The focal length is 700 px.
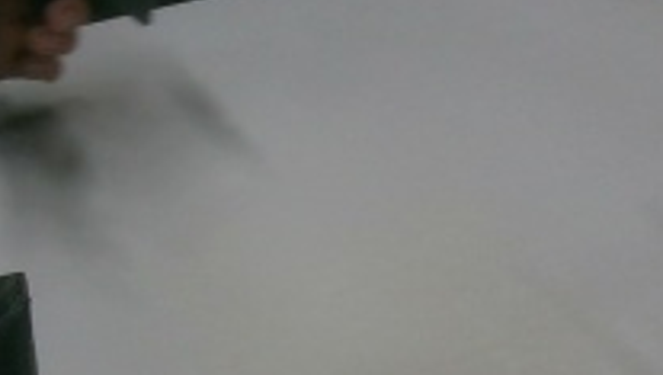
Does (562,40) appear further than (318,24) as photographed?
No

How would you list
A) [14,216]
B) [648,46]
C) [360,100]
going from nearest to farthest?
[14,216], [360,100], [648,46]

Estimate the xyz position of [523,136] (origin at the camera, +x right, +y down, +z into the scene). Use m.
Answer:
(0.102, -0.026, 0.381)

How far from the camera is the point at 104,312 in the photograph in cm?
28.9

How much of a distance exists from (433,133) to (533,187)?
0.226 ft

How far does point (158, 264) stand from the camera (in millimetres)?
313

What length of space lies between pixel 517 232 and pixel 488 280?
0.036 metres

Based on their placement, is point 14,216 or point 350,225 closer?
point 350,225

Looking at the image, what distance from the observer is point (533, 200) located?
1.098ft

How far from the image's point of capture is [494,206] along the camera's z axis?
332 mm

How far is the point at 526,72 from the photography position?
1.449 ft

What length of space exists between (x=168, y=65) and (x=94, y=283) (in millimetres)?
218

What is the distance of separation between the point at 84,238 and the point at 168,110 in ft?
0.410

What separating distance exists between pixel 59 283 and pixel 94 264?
0.059 feet

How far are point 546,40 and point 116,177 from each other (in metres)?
0.291

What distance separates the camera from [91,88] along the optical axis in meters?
0.465

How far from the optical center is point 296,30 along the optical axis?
1.701 ft

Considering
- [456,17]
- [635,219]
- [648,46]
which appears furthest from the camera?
[456,17]

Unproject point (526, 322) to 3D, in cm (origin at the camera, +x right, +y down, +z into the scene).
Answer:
(7.6, 5.3, 27.1)

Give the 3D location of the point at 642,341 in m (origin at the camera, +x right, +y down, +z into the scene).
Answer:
(0.116, 0.058, 0.259)

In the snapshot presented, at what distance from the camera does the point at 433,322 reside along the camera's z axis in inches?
10.77

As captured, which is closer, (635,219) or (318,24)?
(635,219)

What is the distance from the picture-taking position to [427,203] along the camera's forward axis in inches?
13.27
